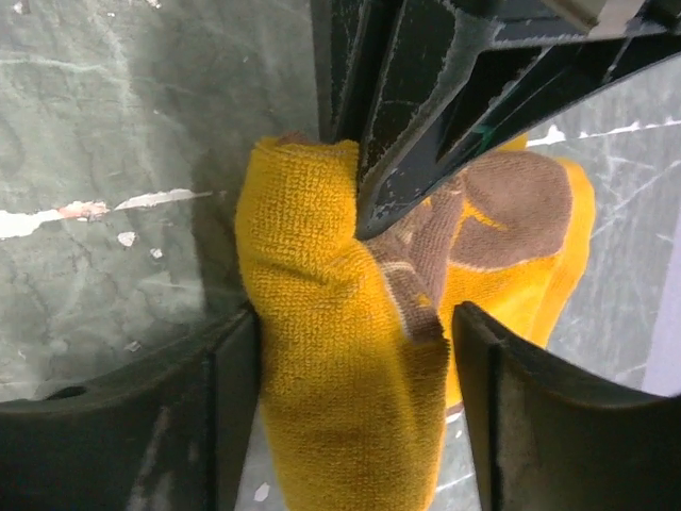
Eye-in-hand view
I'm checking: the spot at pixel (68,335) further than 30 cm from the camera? no
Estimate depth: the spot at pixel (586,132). 27.3 cm
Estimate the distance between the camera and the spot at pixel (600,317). 36.8 cm
